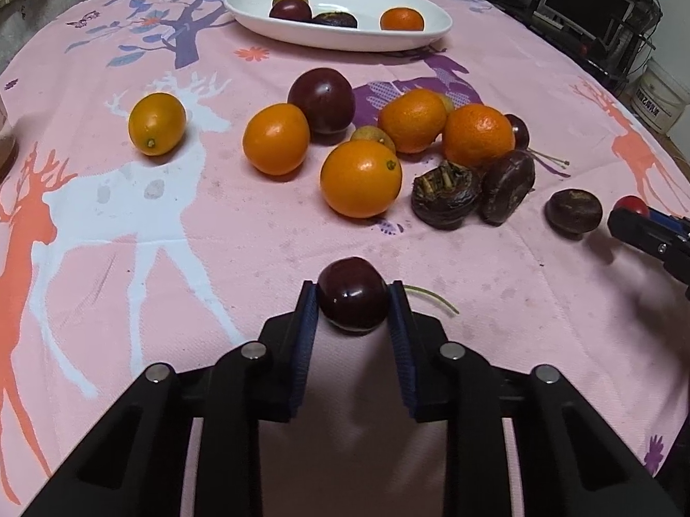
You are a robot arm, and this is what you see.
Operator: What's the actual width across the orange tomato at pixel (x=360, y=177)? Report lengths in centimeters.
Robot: approximately 3.6 centimeters
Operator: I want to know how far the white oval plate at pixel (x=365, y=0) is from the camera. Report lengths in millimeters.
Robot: approximately 367 millimeters
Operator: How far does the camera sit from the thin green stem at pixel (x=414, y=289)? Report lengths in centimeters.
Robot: approximately 13.7 centimeters
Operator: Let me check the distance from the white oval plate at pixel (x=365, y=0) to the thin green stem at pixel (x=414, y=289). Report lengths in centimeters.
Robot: approximately 40.0 centimeters
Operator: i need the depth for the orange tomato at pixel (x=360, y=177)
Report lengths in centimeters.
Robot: approximately 13.4 centimeters
